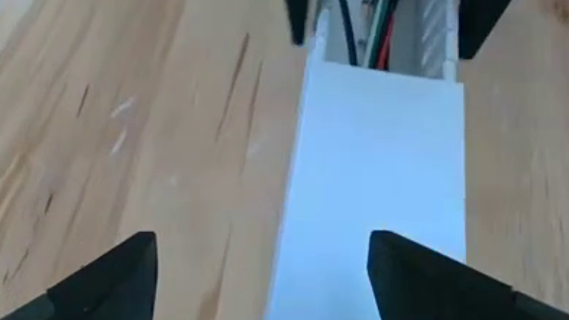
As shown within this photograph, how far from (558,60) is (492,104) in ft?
0.15

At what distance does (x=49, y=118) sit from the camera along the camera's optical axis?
0.653 feet

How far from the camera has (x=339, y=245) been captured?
13.3 centimetres

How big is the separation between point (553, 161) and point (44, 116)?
22.2 cm

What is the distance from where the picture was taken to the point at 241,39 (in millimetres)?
233

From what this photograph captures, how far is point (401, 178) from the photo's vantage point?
0.14 meters

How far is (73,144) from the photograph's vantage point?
0.19m

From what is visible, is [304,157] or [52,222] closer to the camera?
[304,157]

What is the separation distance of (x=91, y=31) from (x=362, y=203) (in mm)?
165

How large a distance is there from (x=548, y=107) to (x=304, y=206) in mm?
151

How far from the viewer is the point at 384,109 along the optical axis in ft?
0.51

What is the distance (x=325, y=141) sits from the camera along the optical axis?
0.486 feet

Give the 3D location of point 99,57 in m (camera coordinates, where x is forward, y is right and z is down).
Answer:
(0.219, -0.089, -0.049)

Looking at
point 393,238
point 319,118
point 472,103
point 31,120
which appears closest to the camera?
point 393,238

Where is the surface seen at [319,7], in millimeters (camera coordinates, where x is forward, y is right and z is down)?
(180, 12, -56)

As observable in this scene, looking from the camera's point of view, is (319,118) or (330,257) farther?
(319,118)

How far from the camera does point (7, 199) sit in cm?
17.8

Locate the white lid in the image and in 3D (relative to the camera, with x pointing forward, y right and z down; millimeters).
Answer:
(375,152), at (148, 27, -2)
